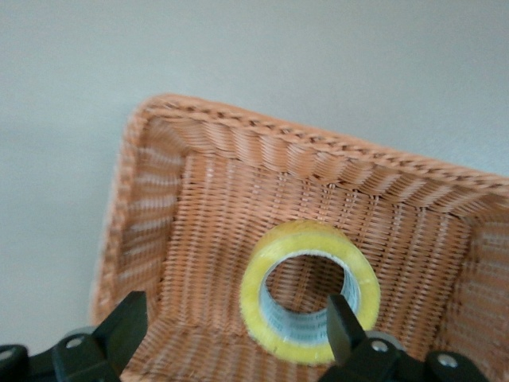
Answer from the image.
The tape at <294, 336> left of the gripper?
no
